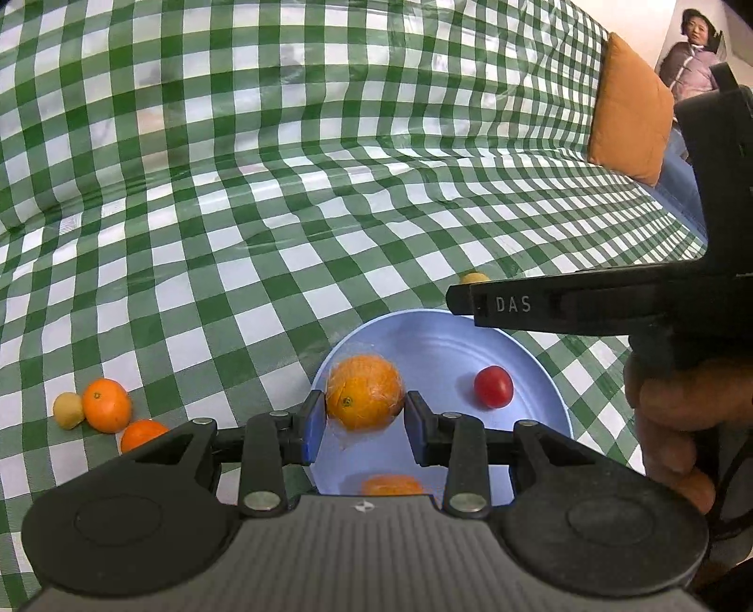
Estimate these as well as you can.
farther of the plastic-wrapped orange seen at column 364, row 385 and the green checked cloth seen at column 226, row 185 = green checked cloth
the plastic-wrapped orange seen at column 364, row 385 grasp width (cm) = 3.1
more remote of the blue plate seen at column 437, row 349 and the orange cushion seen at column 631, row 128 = orange cushion
